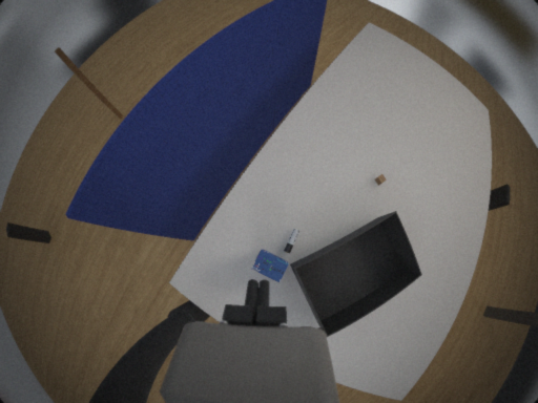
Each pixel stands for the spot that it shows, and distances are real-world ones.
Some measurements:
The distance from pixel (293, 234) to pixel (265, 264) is 15 cm.
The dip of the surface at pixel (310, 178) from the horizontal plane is 0 degrees.
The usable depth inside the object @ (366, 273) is 10 cm.
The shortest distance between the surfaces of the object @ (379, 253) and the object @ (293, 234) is 3 cm.
